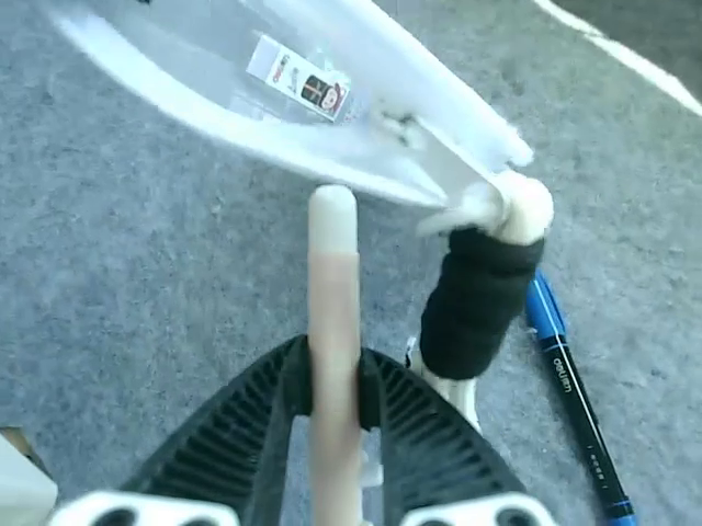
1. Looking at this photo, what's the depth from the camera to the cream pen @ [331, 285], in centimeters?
approx. 12.3 centimeters
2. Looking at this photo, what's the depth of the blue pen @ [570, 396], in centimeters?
approx. 20.9 centimeters
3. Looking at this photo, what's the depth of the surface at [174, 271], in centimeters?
approx. 24.9 centimeters
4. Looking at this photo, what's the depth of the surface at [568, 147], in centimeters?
approx. 28.6 centimeters
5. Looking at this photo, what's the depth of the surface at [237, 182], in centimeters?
approx. 27.5 centimeters
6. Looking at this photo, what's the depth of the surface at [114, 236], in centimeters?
approx. 25.9 centimeters
